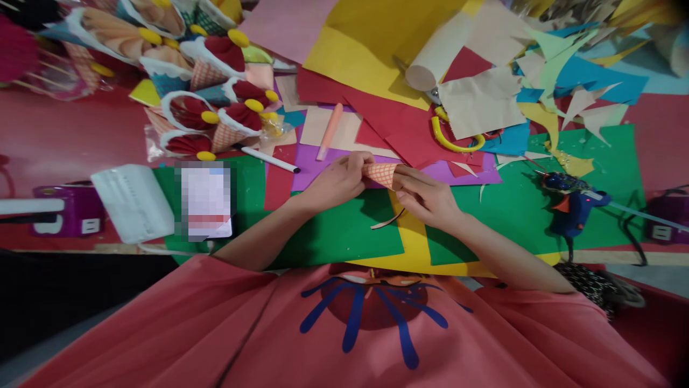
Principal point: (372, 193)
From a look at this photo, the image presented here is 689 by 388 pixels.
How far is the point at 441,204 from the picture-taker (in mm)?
191

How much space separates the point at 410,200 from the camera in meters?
0.192

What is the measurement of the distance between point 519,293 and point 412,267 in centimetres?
15.3

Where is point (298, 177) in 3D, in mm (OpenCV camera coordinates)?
(-121, -35, 279)

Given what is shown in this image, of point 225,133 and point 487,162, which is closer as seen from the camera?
point 225,133

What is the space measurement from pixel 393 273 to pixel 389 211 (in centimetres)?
15.5

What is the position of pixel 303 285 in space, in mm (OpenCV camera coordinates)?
(-91, 159, 225)

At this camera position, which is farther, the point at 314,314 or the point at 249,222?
the point at 249,222

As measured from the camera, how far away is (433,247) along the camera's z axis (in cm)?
28.3

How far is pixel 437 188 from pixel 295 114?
0.889 ft

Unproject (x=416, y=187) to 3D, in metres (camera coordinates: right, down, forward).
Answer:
(0.049, -0.010, 0.192)

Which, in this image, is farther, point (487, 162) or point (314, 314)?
point (487, 162)

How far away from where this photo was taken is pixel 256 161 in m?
0.283

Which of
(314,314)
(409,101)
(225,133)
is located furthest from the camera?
(409,101)

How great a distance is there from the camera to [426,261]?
286 millimetres

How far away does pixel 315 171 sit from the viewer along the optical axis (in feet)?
0.913

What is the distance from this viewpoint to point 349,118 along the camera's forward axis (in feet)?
0.910

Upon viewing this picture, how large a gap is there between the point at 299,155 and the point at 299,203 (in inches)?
4.43

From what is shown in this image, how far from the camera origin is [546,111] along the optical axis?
27.7cm

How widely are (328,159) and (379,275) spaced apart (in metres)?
0.272

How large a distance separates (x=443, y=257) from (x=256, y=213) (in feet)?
1.071

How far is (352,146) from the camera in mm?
276

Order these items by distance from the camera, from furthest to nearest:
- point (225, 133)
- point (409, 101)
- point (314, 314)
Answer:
1. point (409, 101)
2. point (225, 133)
3. point (314, 314)
